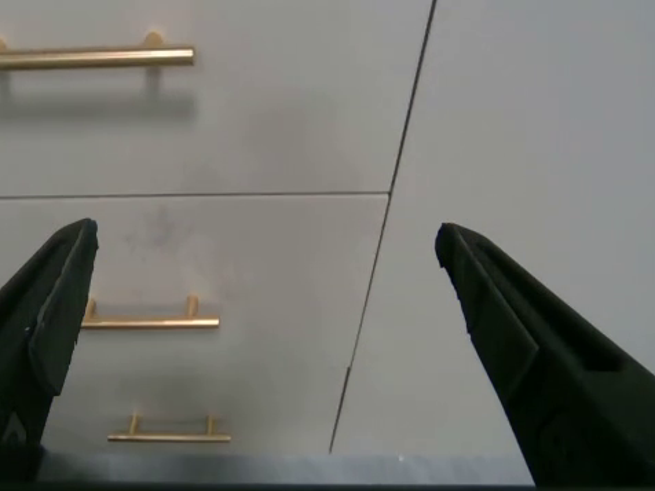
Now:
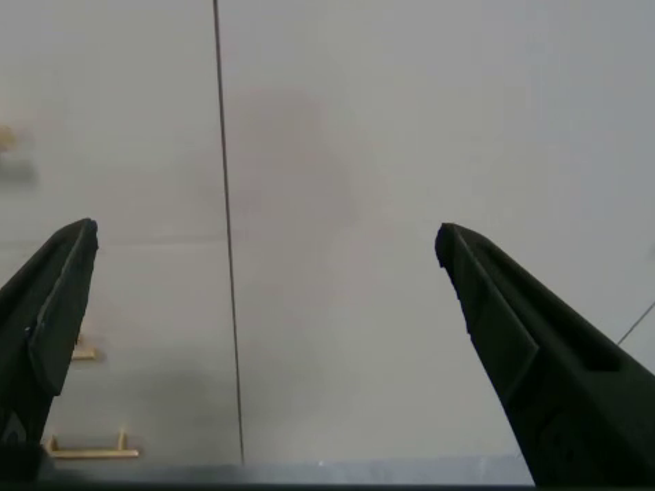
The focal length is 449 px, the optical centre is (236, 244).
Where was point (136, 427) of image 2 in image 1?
[227, 412]
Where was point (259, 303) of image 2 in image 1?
[396, 271]
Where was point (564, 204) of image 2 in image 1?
out of view
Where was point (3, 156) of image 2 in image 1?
[167, 83]
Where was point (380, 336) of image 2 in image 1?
hidden
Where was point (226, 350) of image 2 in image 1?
[346, 325]
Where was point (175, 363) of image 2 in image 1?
[288, 340]
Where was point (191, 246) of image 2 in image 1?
[343, 201]
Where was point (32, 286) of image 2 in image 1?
on the gripper
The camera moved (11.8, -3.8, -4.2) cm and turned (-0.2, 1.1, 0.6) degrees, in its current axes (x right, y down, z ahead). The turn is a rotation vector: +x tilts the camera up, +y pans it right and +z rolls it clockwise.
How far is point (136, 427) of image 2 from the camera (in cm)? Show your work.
Match in image 1: (227, 412)
Lens distortion: small
Without the rotation = (227, 412) rotated by (0.2, -1.1, -0.6) degrees = (220, 410)
Disparity in x = 220 - 136 = 84 px
Pixels from centre = 220 - 236 = -16 px
Depth = (focal length * move right - pixels from centre * move ahead) / disparity = (449 * 11.8 - (-16) * (-4.2)) / 84 = (5298.2 - 67.2) / 84 = 5231 / 84 = 62.3 cm
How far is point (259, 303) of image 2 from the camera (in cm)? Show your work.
Match in image 1: (396, 271)
Lens distortion: small
Without the rotation = (396, 271) rotated by (0.2, -1.1, -0.6) degrees = (387, 268)
Disparity in x = 387 - 259 = 128 px
Pixels from centre = 387 - 236 = 151 px
Depth = (focal length * move right - pixels from centre * move ahead) / disparity = (449 * 11.8 - 151 * (-4.2)) / 128 = (5298.2 - (-634.2)) / 128 = 5932.4 / 128 = 46.3 cm
